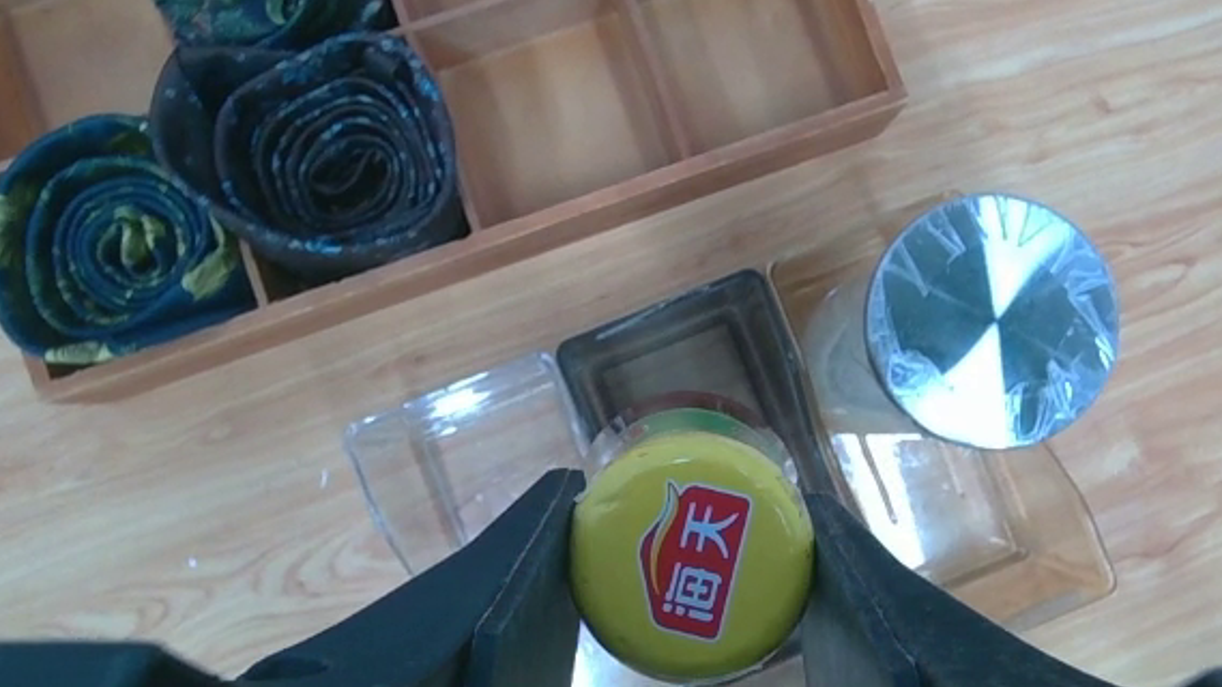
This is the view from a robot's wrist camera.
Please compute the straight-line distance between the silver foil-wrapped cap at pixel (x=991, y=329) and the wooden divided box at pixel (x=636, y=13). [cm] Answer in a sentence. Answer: The distance of the silver foil-wrapped cap at pixel (x=991, y=329) from the wooden divided box at pixel (x=636, y=13) is about 19.6 cm.
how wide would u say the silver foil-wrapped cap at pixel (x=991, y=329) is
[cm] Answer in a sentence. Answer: A grasp on the silver foil-wrapped cap at pixel (x=991, y=329) requires a jaw opening of about 6.8 cm.
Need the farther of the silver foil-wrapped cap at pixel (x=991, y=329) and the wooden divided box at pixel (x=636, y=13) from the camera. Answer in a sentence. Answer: Depth comparison of the silver foil-wrapped cap at pixel (x=991, y=329) and the wooden divided box at pixel (x=636, y=13): the farther is the wooden divided box.
